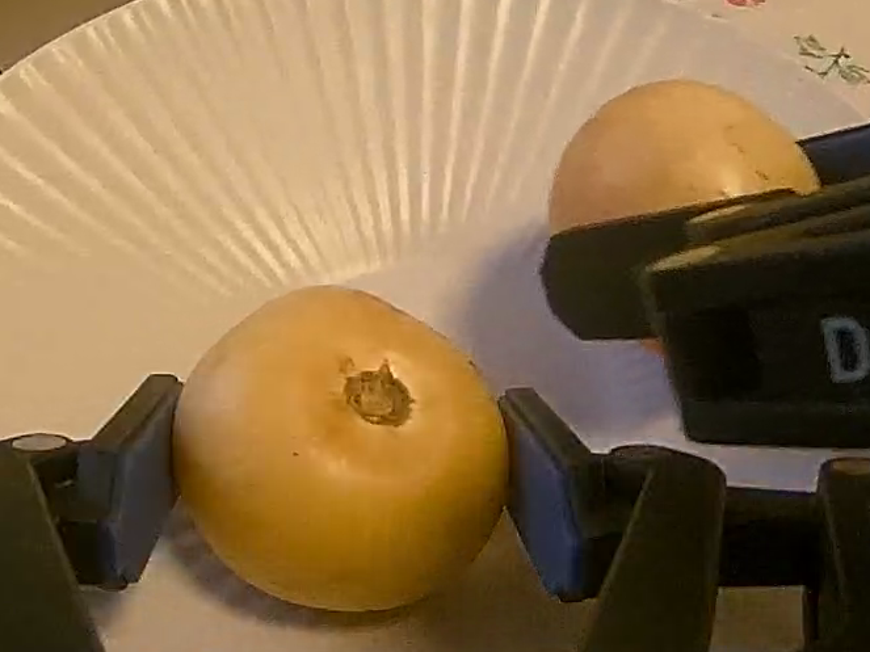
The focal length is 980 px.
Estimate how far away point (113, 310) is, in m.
0.185
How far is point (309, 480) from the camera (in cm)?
12.3
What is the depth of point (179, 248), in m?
0.199
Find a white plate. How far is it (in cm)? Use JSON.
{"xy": [242, 137], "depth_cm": 21.6}
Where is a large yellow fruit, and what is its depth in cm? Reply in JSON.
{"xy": [337, 444], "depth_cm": 12.6}
